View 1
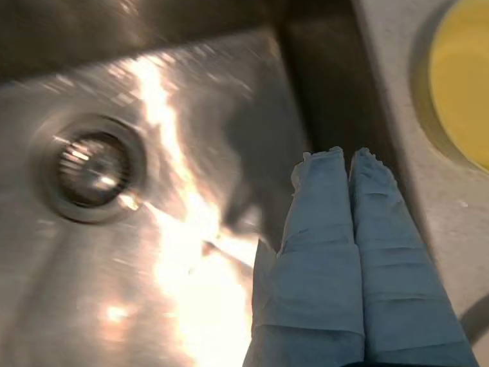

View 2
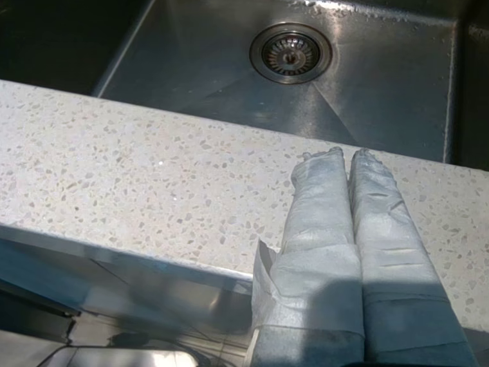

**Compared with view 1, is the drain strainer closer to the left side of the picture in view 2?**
no

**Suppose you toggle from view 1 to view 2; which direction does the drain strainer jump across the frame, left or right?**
right

